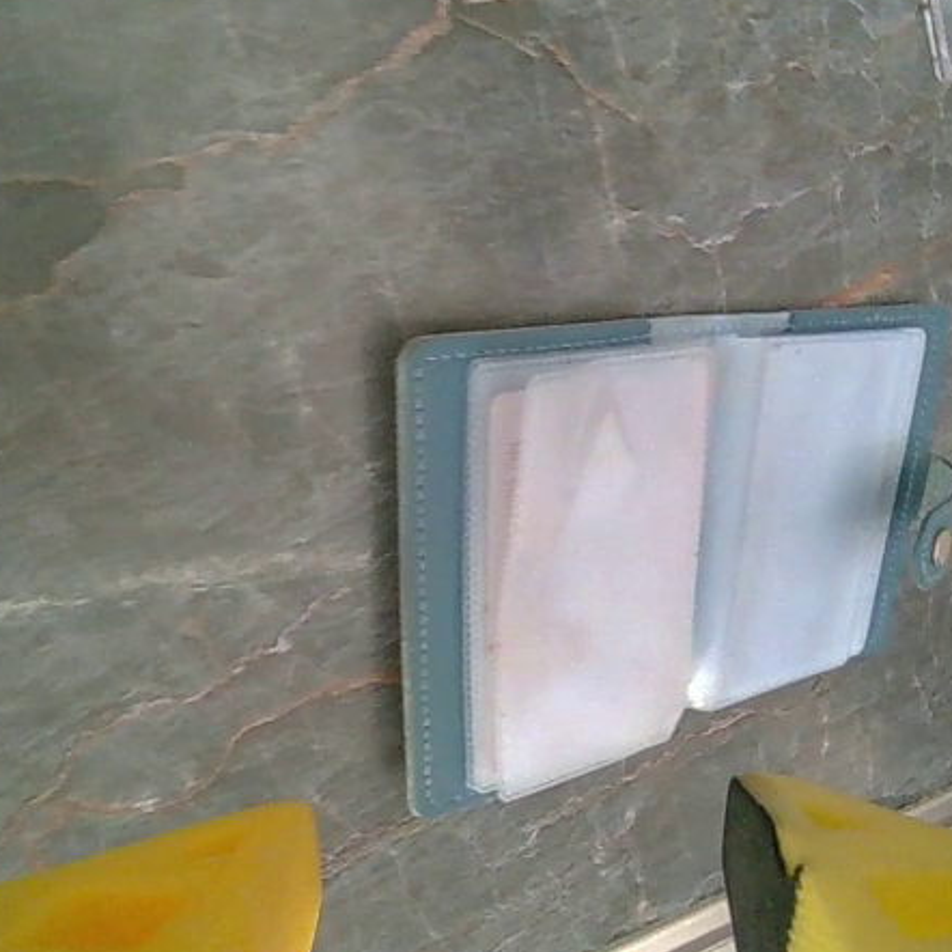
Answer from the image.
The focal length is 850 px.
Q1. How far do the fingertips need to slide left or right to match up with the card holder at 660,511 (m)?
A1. 0.030m to the right

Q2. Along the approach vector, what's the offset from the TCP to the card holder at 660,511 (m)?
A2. 0.096m

